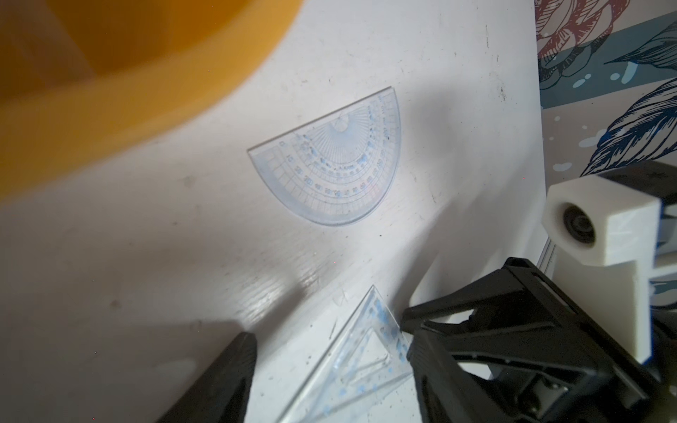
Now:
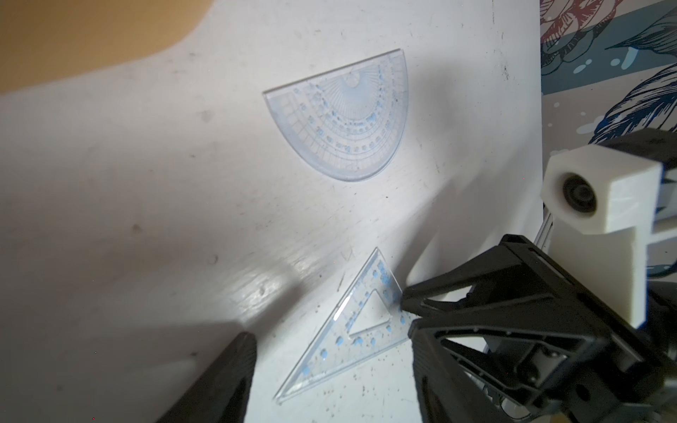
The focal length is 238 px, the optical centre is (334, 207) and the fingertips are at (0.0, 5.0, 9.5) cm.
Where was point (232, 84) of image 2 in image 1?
[215, 146]
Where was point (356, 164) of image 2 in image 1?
[347, 207]
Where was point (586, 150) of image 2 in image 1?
[585, 181]
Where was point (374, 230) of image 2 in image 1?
[368, 271]
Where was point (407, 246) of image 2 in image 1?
[404, 279]
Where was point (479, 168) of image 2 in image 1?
[478, 192]
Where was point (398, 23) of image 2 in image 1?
[388, 61]
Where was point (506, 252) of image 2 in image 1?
[508, 276]
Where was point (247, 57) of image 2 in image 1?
[231, 118]
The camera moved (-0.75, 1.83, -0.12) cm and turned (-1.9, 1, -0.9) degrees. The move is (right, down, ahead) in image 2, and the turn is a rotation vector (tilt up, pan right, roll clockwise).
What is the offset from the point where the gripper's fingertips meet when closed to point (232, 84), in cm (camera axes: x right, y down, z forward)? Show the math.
In image 1: (215, 146)
Lens distortion: small
Corrected for the turn = (215, 146) rotated by (1.9, -1, 0.9) degrees = (210, 135)
Parallax in y = 135 - 84 = 51 px
Pixels from centre = 135 - 207 = -72 px
Depth = (focal length * move down - pixels from centre * move ahead) / parallax = (238 * 1.83 - (-72) * (-0.12)) / 51 = (435.54 - 8.64) / 51 = 426.9 / 51 = 8.4 cm
Right of the camera: about -3.6 cm
Down from the camera: about -4.1 cm
From the fingertips = (right, down, depth) - fingertips = (-3.6, -4.1, 8.4) - (0.0, 5.0, 9.5) = (-3.6, -9.1, -1.1) cm
Would closing now pinch that exact spot? no
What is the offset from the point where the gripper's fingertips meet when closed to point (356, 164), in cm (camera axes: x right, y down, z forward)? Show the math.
In image 1: (347, 207)
Lens distortion: small
Corrected for the turn = (347, 207) rotated by (1.9, -1, 0.9) degrees = (343, 199)
Parallax in y = 199 - 164 = 35 px
Pixels from centre = 199 - 207 = -8 px
Depth = (focal length * move down - pixels from centre * move ahead) / parallax = (238 * 1.83 - (-8) * (-0.12)) / 35 = (435.54 - 0.96) / 35 = 434.58 / 35 = 12.4 cm
Right of the camera = (x - centre x) * depth / focal length = (356 - 334) * 12.4 / 238 = 1.1 cm
Down from the camera = (y - centre y) * depth / focal length = (164 - 207) * 12.4 / 238 = -2.2 cm
From the fingertips = (right, down, depth) - fingertips = (1.1, -2.2, 12.4) - (0.0, 5.0, 9.5) = (1.1, -7.2, 2.9) cm
Would closing now pinch that exact spot? no
